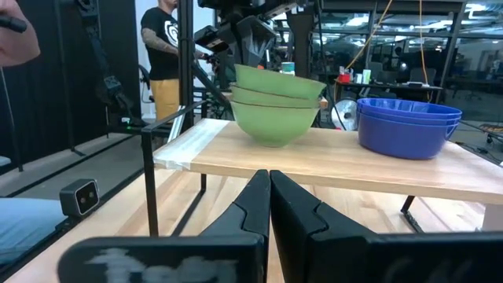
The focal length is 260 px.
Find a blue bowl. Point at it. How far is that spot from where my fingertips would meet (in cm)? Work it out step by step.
Where the fingertips would meet: pixel (276, 185), depth ≈ 10.9 cm
Blue bowl: pixel (395, 138), depth ≈ 29.6 cm
Ahead = object depth - fingertip depth = 29.6 - 10.9 = 18.7 cm
Right of the fingertips ≈ 15.8 cm
Down from the fingertips ≈ -2.3 cm
Total distance = √(ahead² + right² + down²) = √(18.7² + 15.8² + (-2.3)²) = 24.6 cm
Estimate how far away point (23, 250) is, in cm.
34.7
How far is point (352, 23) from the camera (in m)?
3.09
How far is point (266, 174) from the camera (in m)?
0.10
